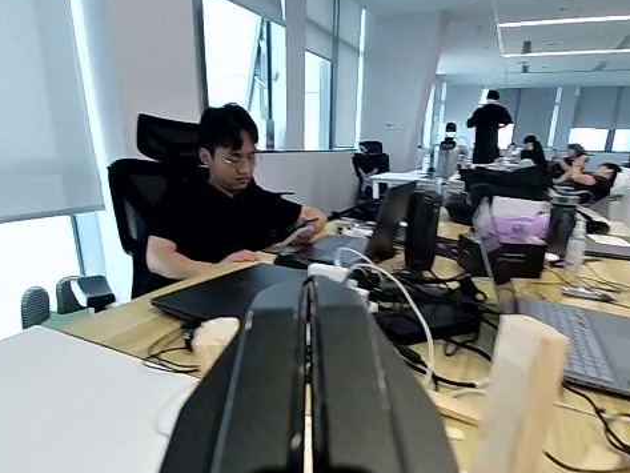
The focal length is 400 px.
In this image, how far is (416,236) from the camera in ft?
3.610

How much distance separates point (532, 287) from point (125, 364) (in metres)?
0.927

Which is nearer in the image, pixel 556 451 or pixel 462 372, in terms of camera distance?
pixel 556 451

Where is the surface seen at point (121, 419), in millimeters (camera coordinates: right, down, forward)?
(-236, 223, 478)

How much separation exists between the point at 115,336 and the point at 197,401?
72.2 cm

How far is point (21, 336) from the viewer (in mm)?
668

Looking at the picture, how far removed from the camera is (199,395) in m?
0.063

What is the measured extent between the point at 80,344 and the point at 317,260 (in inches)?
24.96

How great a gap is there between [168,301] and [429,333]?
19.76 inches

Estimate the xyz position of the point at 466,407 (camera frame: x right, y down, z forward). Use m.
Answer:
(0.199, 0.224, 0.521)

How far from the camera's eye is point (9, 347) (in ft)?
2.076

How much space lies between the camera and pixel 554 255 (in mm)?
1250

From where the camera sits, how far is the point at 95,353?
0.623 metres

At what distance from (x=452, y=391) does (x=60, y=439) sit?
50.0cm

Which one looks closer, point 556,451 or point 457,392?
point 556,451

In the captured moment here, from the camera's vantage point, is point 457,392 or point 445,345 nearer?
point 457,392

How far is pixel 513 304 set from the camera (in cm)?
80.2

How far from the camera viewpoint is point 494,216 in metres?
1.089

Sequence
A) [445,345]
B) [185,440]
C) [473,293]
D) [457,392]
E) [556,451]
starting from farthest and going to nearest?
[473,293]
[445,345]
[457,392]
[556,451]
[185,440]

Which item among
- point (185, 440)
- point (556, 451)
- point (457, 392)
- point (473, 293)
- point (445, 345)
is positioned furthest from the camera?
point (473, 293)

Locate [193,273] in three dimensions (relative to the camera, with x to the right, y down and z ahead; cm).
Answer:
(-33.9, 10.5, 111.7)

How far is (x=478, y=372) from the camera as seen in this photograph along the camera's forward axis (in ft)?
2.016

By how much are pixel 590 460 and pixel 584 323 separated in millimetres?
411
